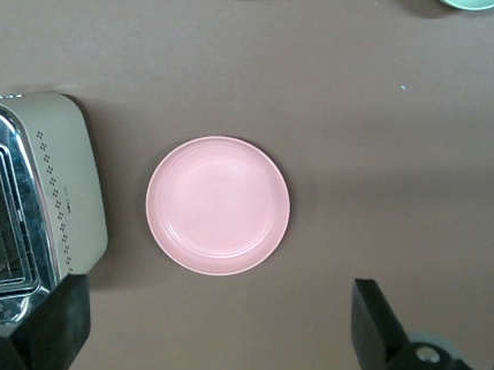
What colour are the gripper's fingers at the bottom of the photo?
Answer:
The gripper's fingers are black.
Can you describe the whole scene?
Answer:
A round pink plate sits on a plain greyish-brown surface, with a pale toaster with shiny metal trim to its left. Part of a mint-green object shows in the top right corner, and two dark gripper fingers reach in from the bottom.
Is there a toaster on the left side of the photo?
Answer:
Yes, there is a toaster on the left side.
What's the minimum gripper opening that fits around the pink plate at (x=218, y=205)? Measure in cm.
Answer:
20.2
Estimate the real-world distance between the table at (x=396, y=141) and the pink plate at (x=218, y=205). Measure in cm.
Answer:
26.7
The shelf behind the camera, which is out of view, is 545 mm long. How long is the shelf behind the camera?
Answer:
The shelf behind the camera is 545 mm long.
